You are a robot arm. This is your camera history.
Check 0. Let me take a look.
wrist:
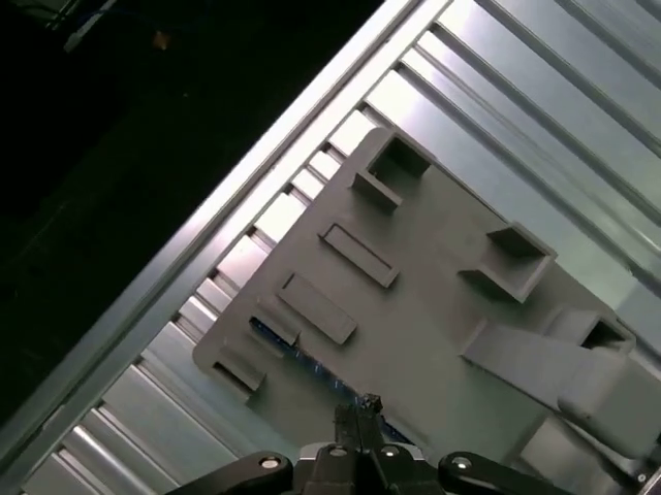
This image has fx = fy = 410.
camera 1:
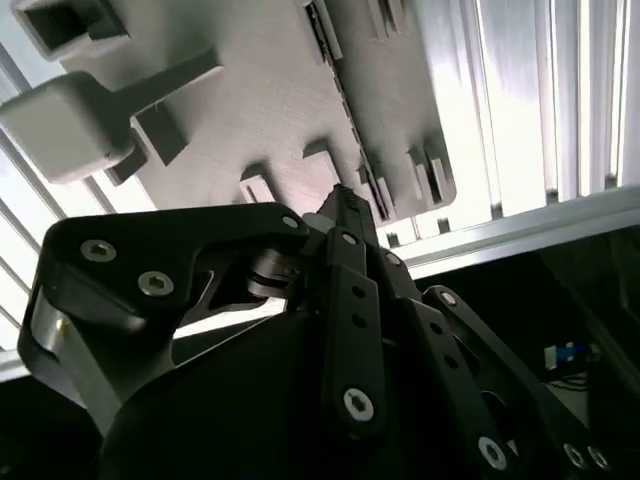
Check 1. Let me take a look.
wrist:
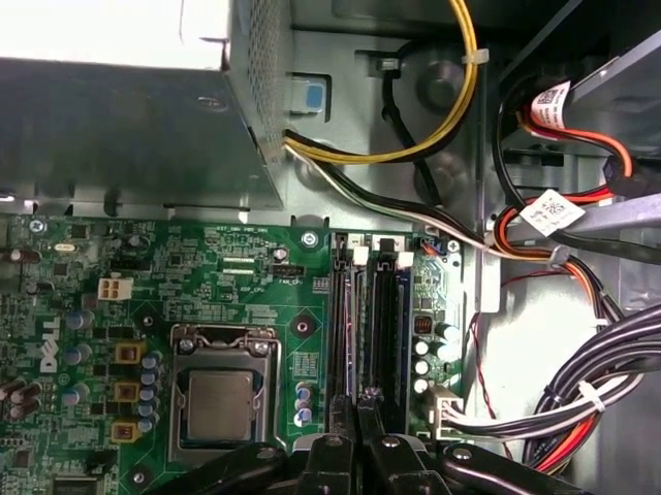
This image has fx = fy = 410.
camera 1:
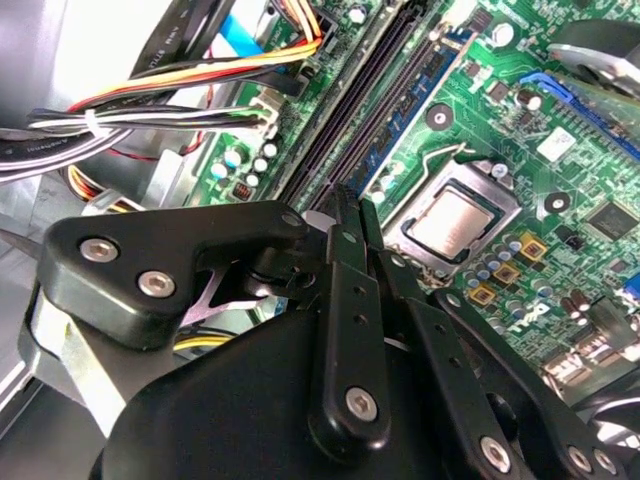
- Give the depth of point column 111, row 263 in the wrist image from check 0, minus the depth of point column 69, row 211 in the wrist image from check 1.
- 85.5 cm
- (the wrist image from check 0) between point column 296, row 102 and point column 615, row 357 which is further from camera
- point column 296, row 102
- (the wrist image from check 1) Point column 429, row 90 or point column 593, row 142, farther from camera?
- point column 429, row 90
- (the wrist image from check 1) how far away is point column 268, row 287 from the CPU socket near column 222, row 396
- 5.6 cm
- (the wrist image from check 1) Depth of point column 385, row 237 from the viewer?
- 20.9 cm
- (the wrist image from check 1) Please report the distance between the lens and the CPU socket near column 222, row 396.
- 19.4 cm
